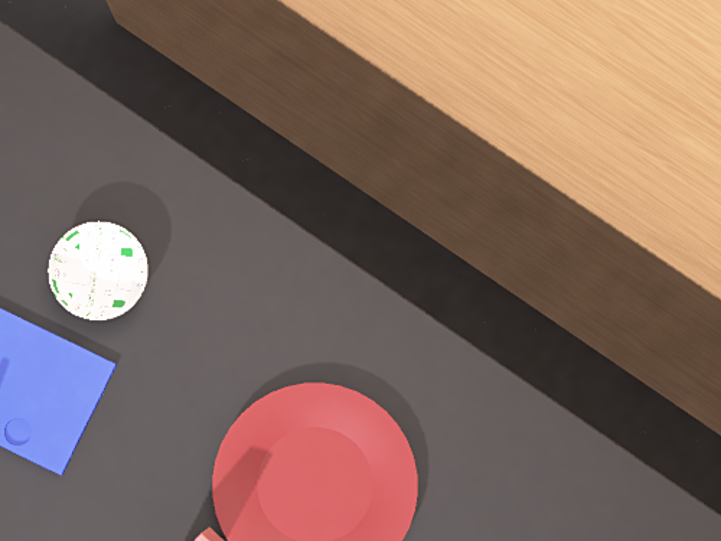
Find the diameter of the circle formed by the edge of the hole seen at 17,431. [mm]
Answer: approximately 27 millimetres
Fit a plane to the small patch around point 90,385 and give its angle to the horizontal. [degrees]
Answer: approximately 0°
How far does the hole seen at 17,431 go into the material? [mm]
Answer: approximately 4 millimetres
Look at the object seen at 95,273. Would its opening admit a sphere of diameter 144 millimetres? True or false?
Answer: false
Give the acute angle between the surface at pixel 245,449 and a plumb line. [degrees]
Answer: approximately 73°
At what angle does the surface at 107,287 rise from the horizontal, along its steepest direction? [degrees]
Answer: approximately 0°
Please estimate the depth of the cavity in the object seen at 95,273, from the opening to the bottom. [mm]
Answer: approximately 31 millimetres
